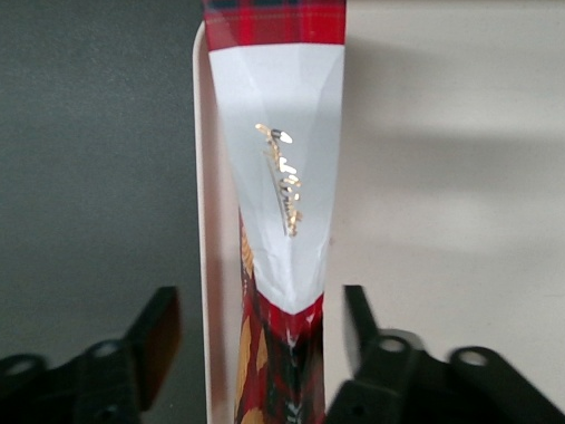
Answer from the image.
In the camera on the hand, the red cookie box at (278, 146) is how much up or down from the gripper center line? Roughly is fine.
Up by 0.06 m
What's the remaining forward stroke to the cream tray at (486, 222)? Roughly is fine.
0.07 m
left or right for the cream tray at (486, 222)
Right
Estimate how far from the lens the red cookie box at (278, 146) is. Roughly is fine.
0.11 m
